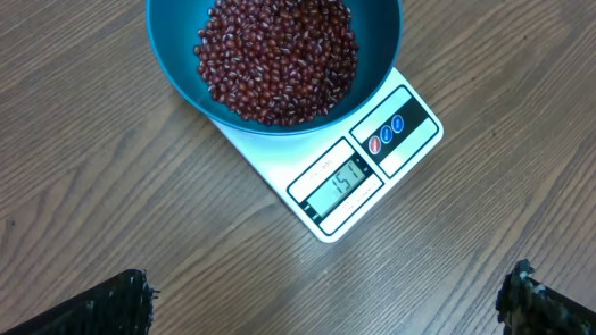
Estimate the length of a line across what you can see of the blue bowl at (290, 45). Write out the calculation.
Actual span ≈ 15.9 cm
Endpoints: (151, 45), (399, 45)
Span in pixels = 399 − 151 = 248 px
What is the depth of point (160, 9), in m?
0.242
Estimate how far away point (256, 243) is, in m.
0.315
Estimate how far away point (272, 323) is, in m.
0.307
